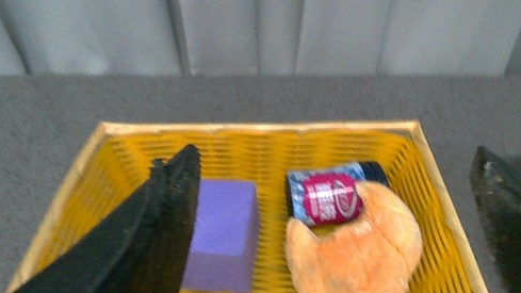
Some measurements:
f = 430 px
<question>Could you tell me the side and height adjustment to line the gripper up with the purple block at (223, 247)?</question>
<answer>5.3 centimetres left; 16.0 centimetres down</answer>
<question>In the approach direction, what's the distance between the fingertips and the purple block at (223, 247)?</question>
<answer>10.4 centimetres</answer>
